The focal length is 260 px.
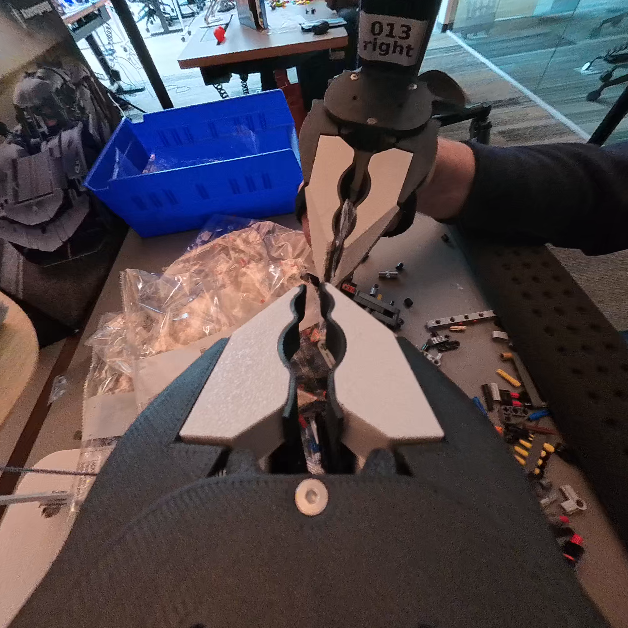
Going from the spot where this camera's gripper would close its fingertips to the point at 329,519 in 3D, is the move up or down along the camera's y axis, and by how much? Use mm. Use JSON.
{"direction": "down", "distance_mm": 52}

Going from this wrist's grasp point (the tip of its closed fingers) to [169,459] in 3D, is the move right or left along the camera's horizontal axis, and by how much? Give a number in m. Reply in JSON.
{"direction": "left", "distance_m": 0.032}

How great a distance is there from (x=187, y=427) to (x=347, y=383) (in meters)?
0.043

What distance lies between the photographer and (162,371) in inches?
9.50

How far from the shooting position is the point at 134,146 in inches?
18.27

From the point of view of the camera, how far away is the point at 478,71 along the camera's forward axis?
238.6 centimetres

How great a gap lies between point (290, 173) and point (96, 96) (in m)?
0.344

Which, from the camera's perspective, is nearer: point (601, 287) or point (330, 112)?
point (330, 112)

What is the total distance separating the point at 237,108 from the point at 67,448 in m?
0.544

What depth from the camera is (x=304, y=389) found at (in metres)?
0.248

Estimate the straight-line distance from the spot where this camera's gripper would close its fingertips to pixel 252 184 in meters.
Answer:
0.293

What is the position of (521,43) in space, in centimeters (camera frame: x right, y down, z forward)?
(206.6, -269.3, 261.8)

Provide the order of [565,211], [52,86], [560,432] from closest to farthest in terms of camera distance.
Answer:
[560,432]
[565,211]
[52,86]

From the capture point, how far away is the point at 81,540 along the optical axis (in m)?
0.047

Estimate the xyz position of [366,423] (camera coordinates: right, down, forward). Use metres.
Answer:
(0.013, 0.027, 0.066)

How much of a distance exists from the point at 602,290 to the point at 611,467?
1.339 meters

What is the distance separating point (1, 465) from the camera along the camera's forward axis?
0.262m

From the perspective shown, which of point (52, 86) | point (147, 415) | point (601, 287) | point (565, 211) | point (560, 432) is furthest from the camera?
point (601, 287)

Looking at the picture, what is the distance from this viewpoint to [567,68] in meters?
2.230

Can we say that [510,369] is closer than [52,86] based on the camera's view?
Yes

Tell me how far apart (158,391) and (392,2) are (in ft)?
1.013

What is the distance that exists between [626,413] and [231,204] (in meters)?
0.490

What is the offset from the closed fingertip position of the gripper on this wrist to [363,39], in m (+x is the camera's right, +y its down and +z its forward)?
(0.031, -0.158, 0.015)

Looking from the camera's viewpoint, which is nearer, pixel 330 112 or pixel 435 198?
pixel 330 112

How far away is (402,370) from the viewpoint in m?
0.081

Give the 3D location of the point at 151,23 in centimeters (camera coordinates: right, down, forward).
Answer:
(-266.5, -476.0, 431.5)

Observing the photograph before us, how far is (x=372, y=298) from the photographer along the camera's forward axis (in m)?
0.296
